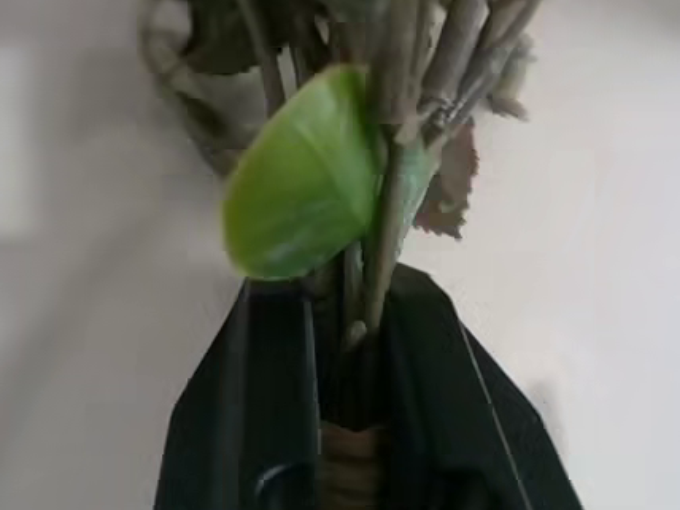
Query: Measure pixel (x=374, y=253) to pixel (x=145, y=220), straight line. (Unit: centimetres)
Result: Straight-line distance, pixel (x=374, y=253) to pixel (x=145, y=220): 6.9 cm.
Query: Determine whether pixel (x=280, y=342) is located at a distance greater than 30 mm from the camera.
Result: Yes
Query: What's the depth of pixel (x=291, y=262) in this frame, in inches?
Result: Looking through the camera, pixel (x=291, y=262) is about 2.9 in away.
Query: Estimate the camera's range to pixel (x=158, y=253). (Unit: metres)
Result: The range from the camera to pixel (x=158, y=253) is 0.125 m.
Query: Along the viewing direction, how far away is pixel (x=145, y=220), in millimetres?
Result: Looking through the camera, pixel (x=145, y=220) is about 126 mm away.
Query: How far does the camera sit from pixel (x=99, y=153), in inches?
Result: Pixel (x=99, y=153) is at a depth of 5.1 in.
